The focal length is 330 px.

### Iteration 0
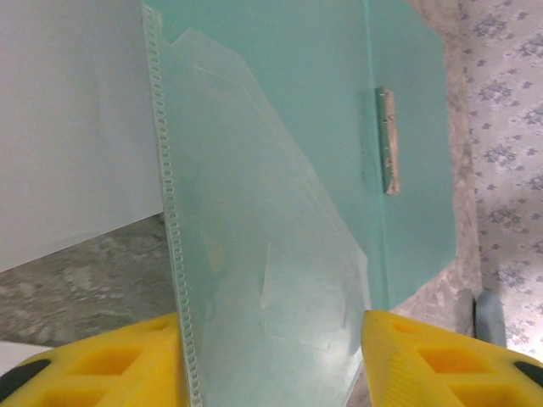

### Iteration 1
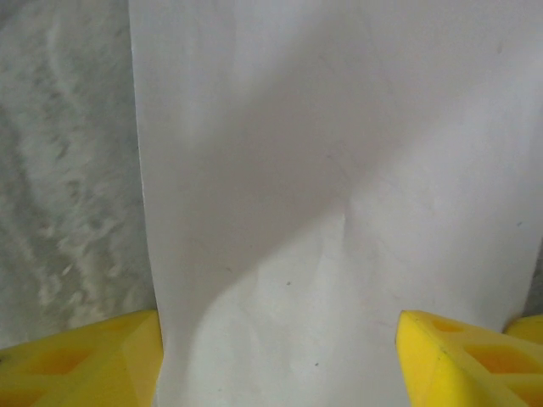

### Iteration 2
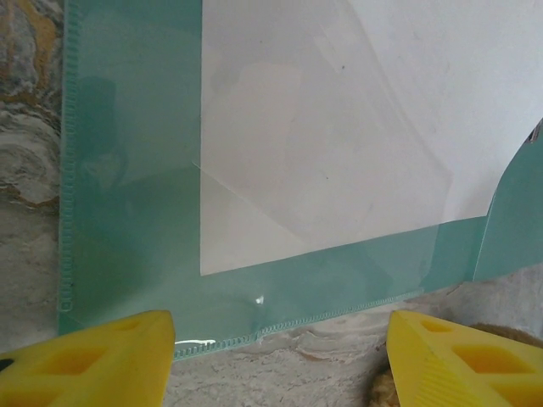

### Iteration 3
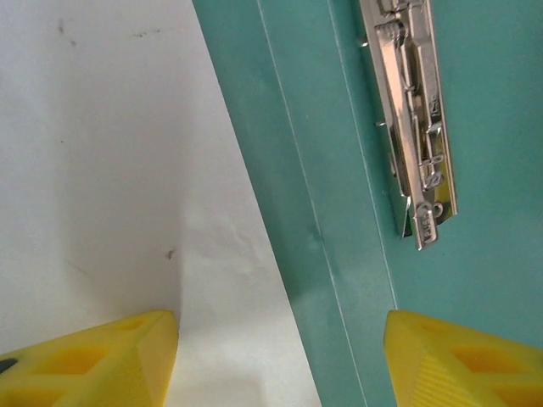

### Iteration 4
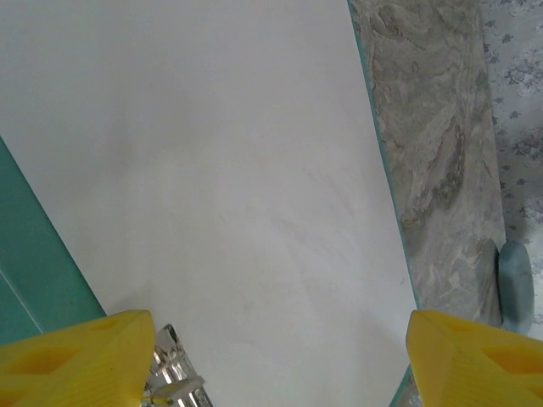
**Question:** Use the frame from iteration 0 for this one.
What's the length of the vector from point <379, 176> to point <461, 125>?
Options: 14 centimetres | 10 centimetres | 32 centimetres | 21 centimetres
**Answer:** 32 centimetres

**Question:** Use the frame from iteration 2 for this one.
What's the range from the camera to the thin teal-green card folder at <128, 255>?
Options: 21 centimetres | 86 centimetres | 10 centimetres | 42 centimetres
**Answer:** 10 centimetres

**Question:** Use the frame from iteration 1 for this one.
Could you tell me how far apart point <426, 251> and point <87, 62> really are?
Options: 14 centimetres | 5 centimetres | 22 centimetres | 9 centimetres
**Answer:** 14 centimetres

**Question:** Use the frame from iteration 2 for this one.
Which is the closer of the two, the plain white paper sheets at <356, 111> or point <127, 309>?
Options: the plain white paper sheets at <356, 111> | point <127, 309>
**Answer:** point <127, 309>

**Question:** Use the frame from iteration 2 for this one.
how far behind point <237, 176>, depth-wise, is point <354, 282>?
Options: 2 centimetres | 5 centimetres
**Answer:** 5 centimetres

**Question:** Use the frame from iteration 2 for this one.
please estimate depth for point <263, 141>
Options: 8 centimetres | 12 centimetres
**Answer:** 12 centimetres

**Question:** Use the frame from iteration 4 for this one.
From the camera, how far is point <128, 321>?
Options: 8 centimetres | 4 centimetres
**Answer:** 8 centimetres

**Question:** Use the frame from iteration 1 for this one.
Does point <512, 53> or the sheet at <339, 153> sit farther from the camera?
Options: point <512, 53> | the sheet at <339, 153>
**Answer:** point <512, 53>

